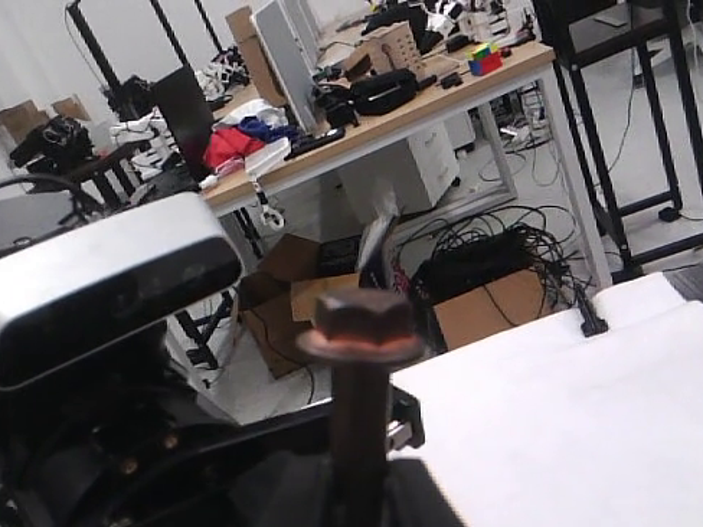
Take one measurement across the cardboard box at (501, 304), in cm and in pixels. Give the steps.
Physical span ~ 29.7 cm
Opposite edges: (441, 327), (543, 289)
Span in the image = sqrt((543 - 441)**2 + (327 - 289)**2) = 109 px
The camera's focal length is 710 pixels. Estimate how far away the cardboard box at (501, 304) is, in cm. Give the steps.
Distance = focal length * physical span / span in the image = 710 * 29.7 / 109 = 193.5 cm
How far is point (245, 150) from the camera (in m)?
1.84
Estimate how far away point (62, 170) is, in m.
2.47
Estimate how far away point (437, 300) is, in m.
2.10
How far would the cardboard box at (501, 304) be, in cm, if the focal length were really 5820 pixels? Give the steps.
Distance = focal length * physical span / span in the image = 5820 * 29.7 / 109 = 1585.8 cm
